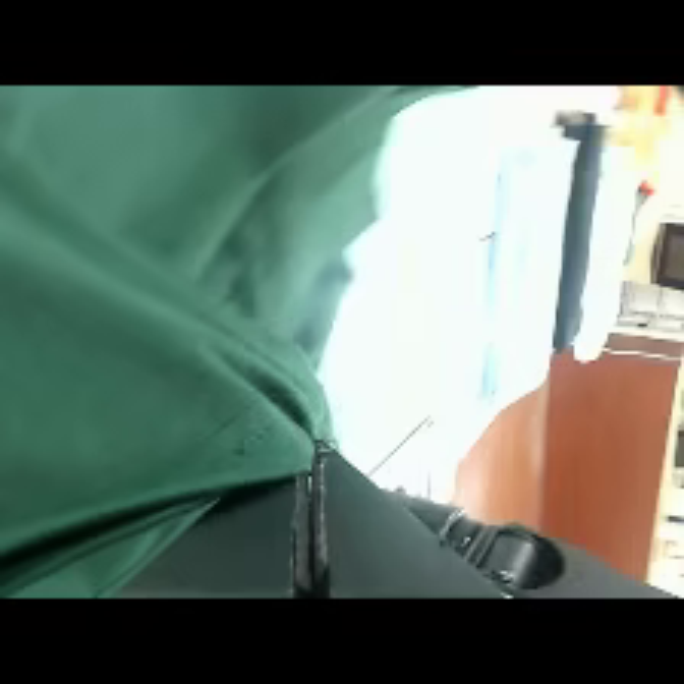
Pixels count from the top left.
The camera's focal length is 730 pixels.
Determine whether pixel x=493, y=279 is positioned farther from the camera than pixel x=554, y=172. no
hey which is further back, pixel x=575, y=282 or pixel x=554, y=129 pixel x=575, y=282
how far away is pixel x=581, y=123 from the camera in this shot
(in cm) approx. 106.1 cm
Need depth of pixel x=572, y=145 from the camera. (in cm) approx. 103.3 cm
what is distance of pixel x=383, y=392 to the camera
(in cm) approx. 64.2 cm
What's the straight distance from pixel x=554, y=129 over to pixel x=554, y=172, in cm? approx. 5.7 cm
